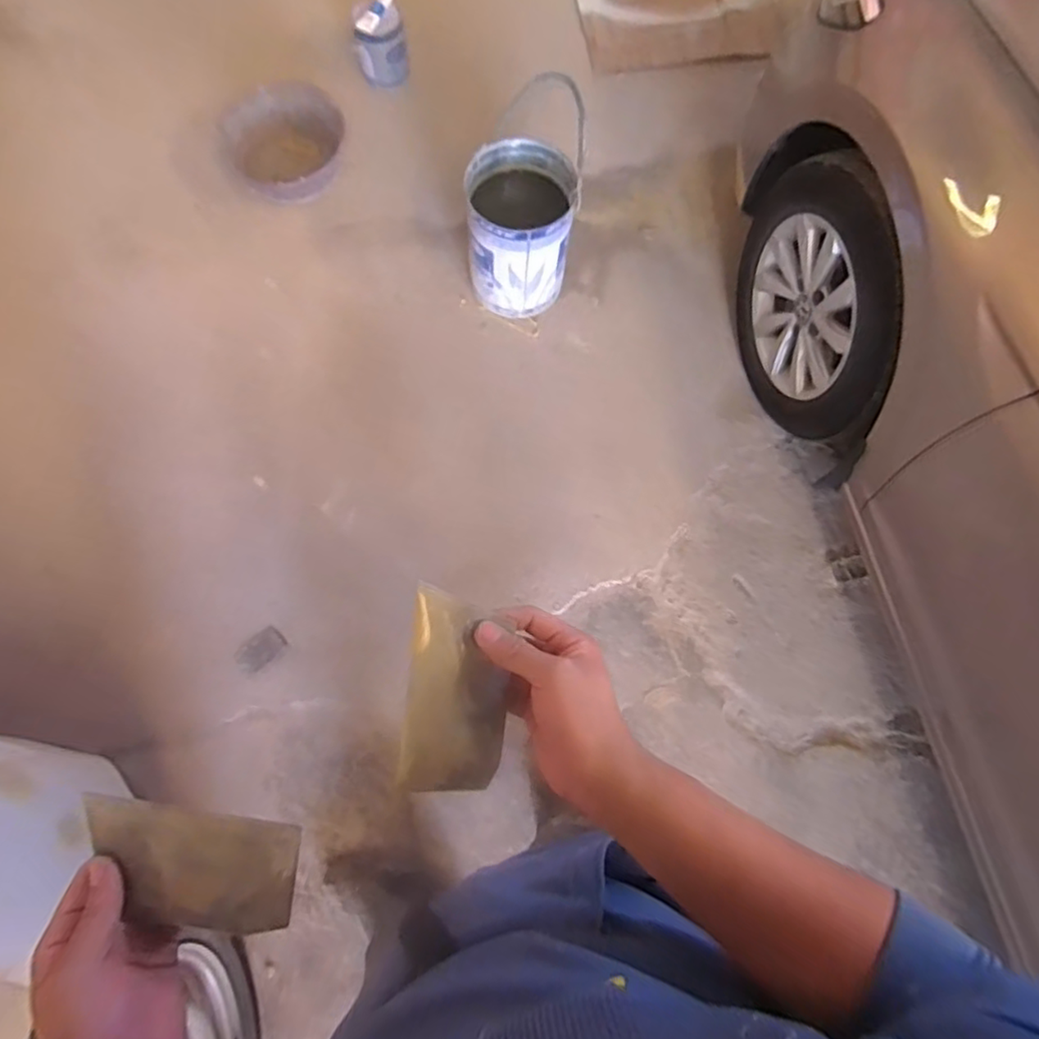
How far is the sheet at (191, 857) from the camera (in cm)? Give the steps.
Opposite edges: (91, 845), (296, 874)
Real size: about 13.5 cm
Apparent size = sqrt((296 - 91)^2 + (874 - 845)^2) = 207 px
Focal length: about 630 px
Distance from the camera = focal length * real size / apparent size = 630 * 13.5 / 207 = 41.1 cm
